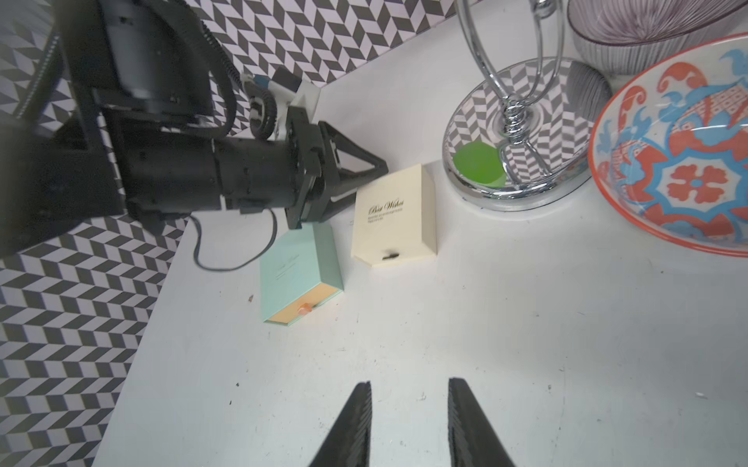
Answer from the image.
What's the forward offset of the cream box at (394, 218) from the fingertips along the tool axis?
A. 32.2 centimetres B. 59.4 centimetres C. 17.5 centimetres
C.
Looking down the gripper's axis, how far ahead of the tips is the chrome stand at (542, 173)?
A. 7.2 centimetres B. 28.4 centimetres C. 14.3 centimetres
C.
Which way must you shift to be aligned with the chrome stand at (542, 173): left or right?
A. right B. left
A.
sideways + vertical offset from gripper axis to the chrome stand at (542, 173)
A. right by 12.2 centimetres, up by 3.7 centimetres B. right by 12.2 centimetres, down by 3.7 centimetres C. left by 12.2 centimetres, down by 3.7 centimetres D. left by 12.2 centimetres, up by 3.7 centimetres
A.
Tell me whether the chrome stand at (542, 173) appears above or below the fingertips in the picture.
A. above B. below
A.
